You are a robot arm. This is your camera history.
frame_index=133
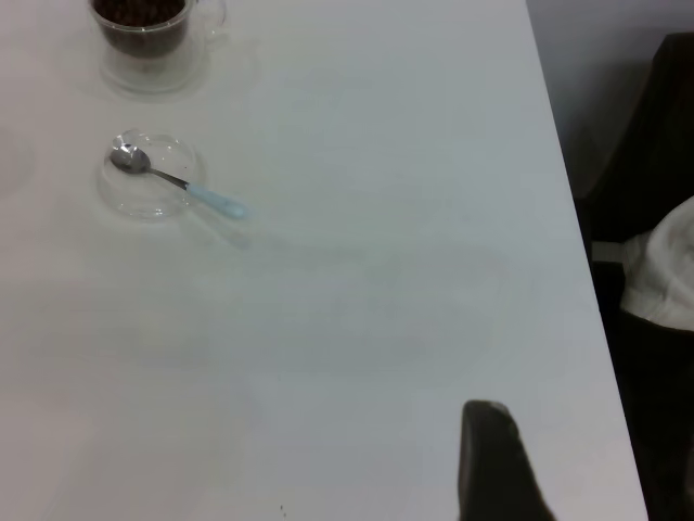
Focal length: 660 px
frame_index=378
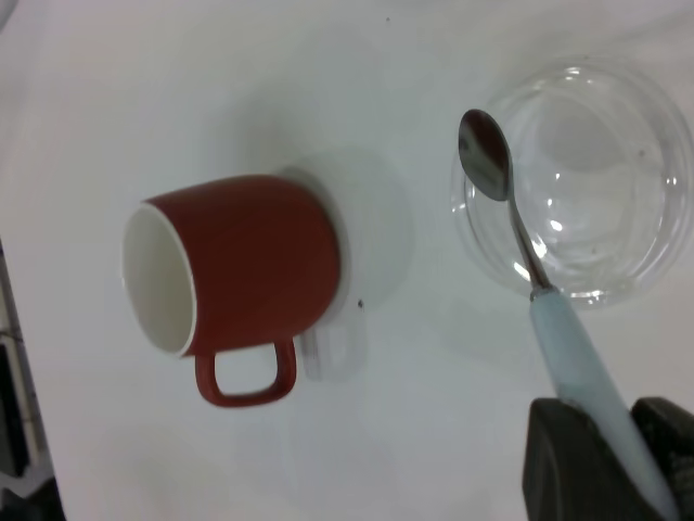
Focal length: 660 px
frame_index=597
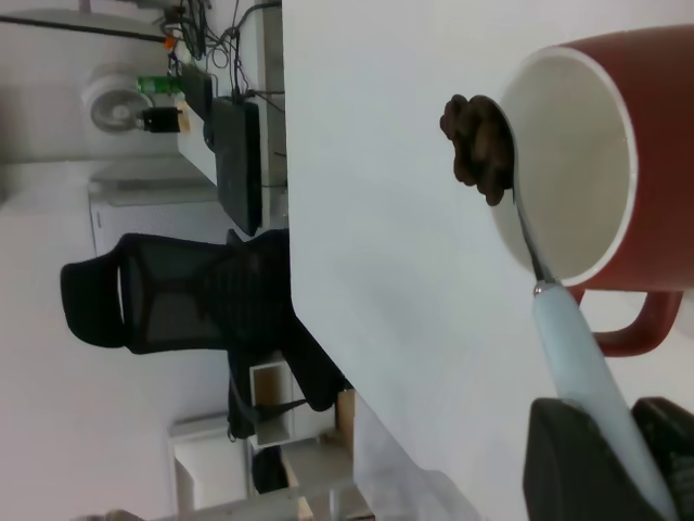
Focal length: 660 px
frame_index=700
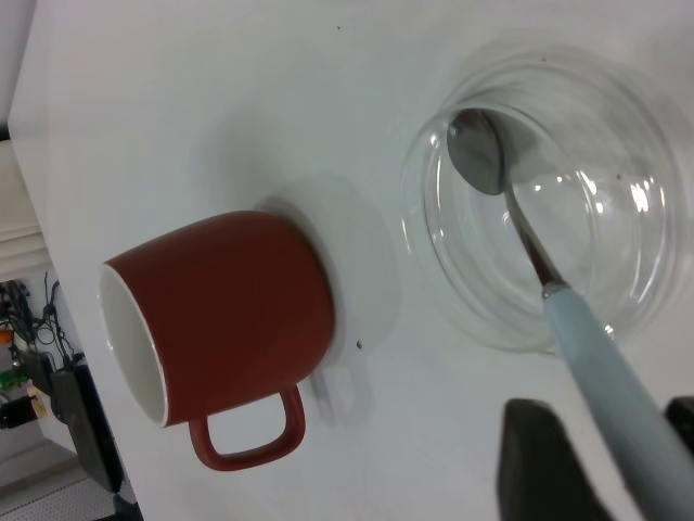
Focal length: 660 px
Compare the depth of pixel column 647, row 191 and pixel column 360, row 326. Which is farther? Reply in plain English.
Pixel column 360, row 326, by depth.
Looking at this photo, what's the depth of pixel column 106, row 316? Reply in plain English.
321 mm or so.
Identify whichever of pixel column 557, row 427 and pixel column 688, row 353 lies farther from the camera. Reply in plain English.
That's pixel column 688, row 353.
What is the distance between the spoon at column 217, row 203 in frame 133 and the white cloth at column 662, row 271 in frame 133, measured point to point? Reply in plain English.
The distance is about 577 mm.
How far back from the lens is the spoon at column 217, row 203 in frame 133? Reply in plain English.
548 mm, roughly.
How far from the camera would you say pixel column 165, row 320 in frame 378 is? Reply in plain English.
It's roughly 339 mm from the lens.
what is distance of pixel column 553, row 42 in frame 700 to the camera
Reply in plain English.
The camera is 180 mm from pixel column 553, row 42 in frame 700.
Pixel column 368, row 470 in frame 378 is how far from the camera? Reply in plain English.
It's about 365 mm away.
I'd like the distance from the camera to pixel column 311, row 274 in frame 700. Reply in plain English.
Looks like 302 mm.
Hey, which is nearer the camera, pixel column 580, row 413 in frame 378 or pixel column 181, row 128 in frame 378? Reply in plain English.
Pixel column 580, row 413 in frame 378 is closer.
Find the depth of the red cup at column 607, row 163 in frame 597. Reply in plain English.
Approximately 241 mm.
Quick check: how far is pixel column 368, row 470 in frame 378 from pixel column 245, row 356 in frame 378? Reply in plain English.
I'd say 120 mm.
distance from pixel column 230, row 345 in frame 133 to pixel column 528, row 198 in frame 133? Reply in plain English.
I'd say 292 mm.
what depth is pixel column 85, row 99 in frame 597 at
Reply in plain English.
That's 2209 mm.
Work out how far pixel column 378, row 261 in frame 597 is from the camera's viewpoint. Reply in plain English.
The camera is 572 mm from pixel column 378, row 261 in frame 597.
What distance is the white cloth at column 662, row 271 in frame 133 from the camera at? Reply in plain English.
The camera is 827 mm from the white cloth at column 662, row 271 in frame 133.
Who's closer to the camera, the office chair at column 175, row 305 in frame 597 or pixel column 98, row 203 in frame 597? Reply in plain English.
The office chair at column 175, row 305 in frame 597, it seems.
